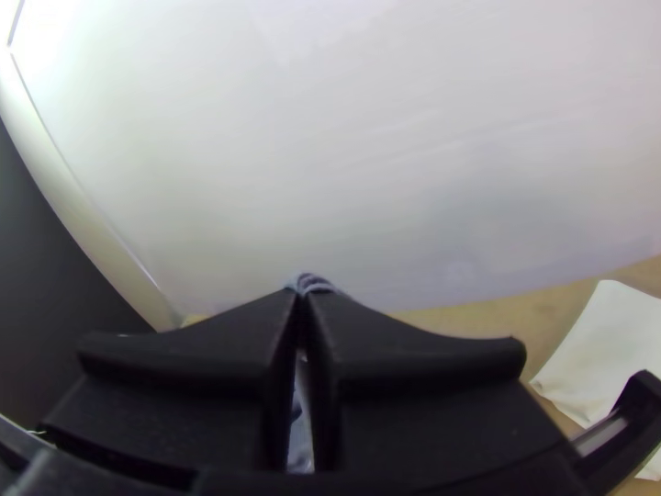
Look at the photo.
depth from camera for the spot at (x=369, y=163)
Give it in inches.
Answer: Around 20 inches.
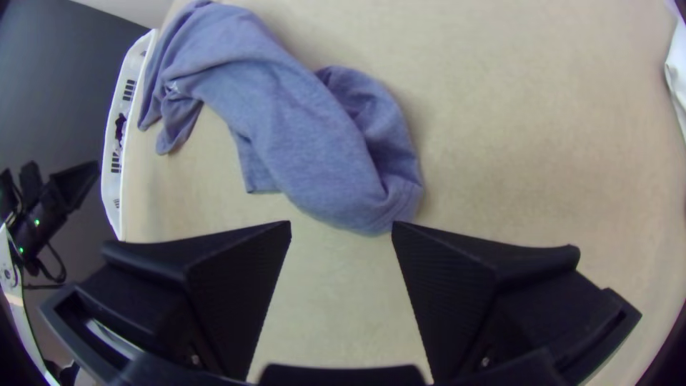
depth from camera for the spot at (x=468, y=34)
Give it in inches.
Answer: Around 6 inches.
